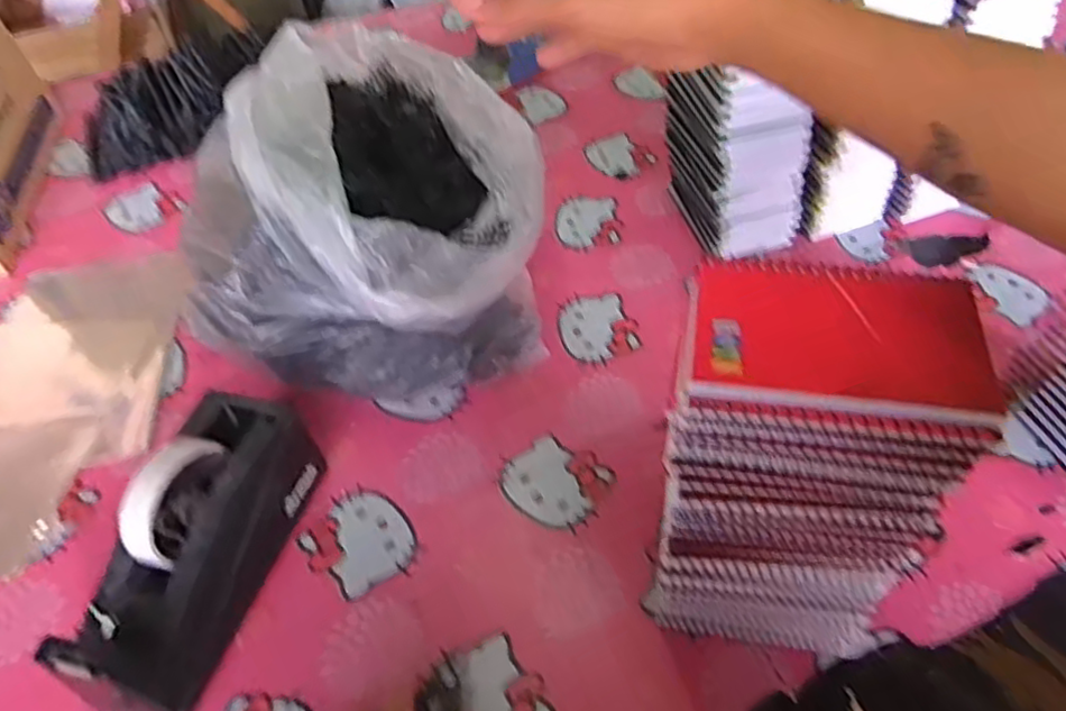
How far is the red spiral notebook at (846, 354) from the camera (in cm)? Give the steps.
Opposite edges: (688, 336), (996, 372)
True span ≈ 14.2 cm
Apparent span = sqrt((996 - 688)^2 + (372 - 336)^2) = 310 px
Focal length ≈ 720 px
Distance from the camera = focal length * true span / apparent span = 720 * 14.2 / 310 = 33.0 cm
